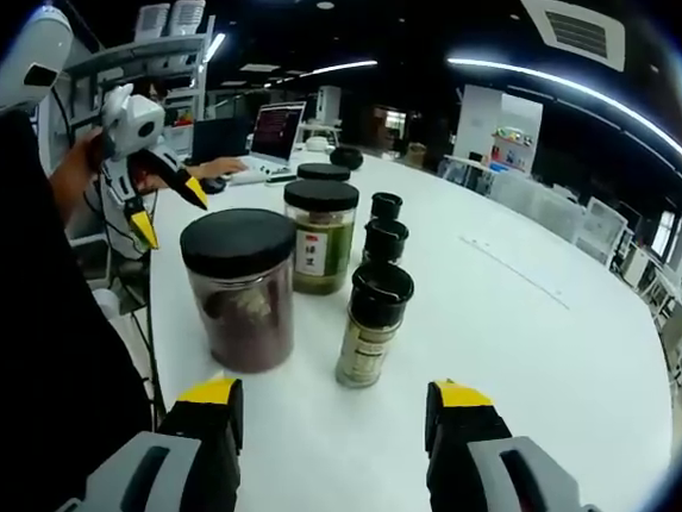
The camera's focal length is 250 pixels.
[request] Seen from the camera, which is farther off, the laptop at (x=274, y=130) or the white table at (x=519, y=336)?
[reply] the laptop
[request] What's the camera depth reading for point (x=314, y=98) in feet? Roughly is fine.
[reply] 16 ft
[request] what's the gap in depth from the small spice bottle at (x=373, y=324) to point (x=480, y=88)
Answer in feet. Roughly is fine.
[reply] 12 ft
[request] Compute the depth difference, point (x=530, y=150) minus point (x=514, y=312). Answer in feet. Roughly is fine.
[reply] 8 ft
